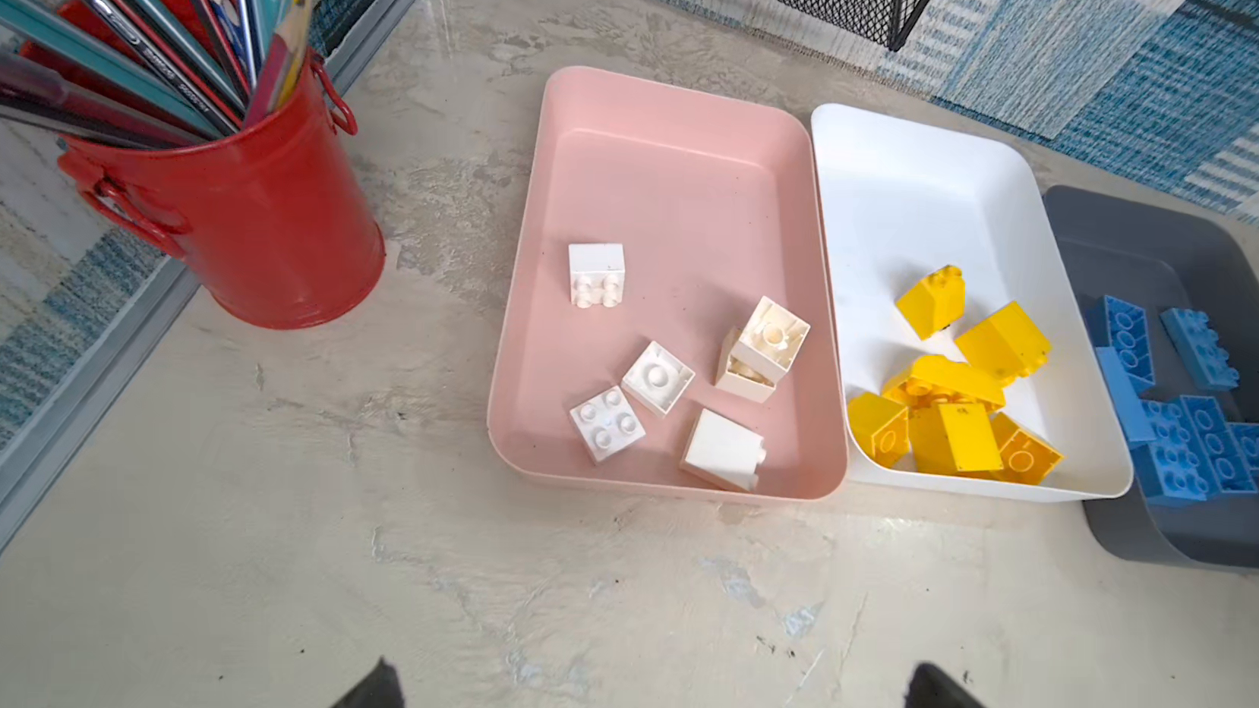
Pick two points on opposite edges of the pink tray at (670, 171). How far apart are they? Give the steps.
Real span ~ 26.7 cm
Edge pixels: (657, 492), (728, 99)
Span in pixels = sqrt((728 - 657)**2 + (492 - 99)**2) = 399 px
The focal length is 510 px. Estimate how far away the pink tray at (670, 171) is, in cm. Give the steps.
Depth = focal length * real span / span in pixels = 510 * 26.7 / 399 = 34.1 cm
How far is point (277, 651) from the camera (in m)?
0.223
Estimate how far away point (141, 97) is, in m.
0.207
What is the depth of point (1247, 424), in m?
0.356
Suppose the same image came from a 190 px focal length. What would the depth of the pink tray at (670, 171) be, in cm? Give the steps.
Depth = focal length * real span / span in pixels = 190 * 26.7 / 399 = 12.7 cm
